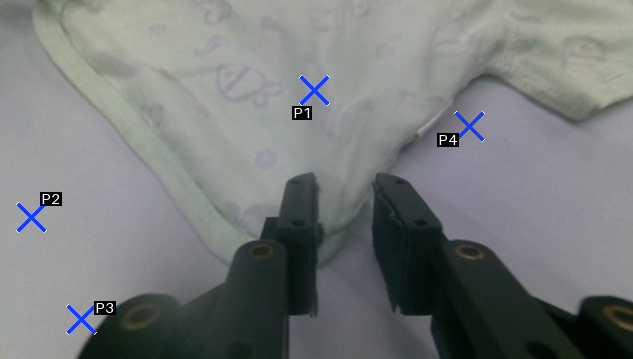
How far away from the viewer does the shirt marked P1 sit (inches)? 5.4
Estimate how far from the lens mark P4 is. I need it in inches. 5.1
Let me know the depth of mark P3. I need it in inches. 4.2
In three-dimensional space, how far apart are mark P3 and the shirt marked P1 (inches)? 4.6
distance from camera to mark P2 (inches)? 4.9
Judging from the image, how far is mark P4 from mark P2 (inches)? 6.9
